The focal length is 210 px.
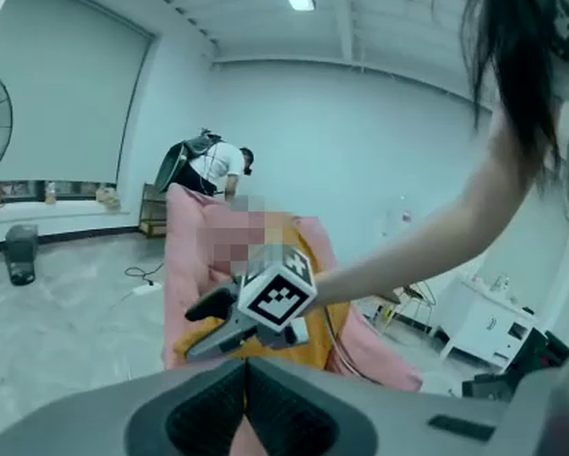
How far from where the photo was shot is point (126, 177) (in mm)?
2013

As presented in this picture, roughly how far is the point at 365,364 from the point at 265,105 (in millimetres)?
2950

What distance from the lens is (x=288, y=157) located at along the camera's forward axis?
2.568 m

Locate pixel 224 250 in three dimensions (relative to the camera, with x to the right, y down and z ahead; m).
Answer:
(-0.182, 0.067, 0.605)

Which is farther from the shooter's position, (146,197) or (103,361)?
(146,197)

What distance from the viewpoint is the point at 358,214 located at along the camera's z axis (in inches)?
93.37

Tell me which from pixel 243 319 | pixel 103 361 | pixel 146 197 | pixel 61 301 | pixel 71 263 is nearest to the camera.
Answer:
pixel 243 319

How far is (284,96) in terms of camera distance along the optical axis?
8.325 feet

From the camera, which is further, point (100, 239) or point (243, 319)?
point (100, 239)

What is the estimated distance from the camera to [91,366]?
0.558 metres

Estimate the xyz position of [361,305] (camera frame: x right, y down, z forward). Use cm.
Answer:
(84.9, 80.9, 212.2)

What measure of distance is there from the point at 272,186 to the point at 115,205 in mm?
1919

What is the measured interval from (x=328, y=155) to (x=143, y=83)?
7.721 ft

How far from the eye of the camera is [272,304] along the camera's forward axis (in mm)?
208

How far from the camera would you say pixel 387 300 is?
166.1 cm

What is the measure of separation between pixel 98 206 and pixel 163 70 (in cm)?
184.3

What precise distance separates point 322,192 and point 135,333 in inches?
89.97

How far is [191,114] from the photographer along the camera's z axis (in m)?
2.643

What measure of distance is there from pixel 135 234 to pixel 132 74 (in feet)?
6.628

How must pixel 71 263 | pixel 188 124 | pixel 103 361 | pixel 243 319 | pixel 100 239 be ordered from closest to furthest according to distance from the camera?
pixel 243 319
pixel 103 361
pixel 71 263
pixel 100 239
pixel 188 124

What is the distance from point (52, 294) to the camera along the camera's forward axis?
0.792m

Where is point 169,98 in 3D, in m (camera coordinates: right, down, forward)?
(-1.385, -1.731, 2.207)

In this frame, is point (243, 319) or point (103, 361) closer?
point (243, 319)
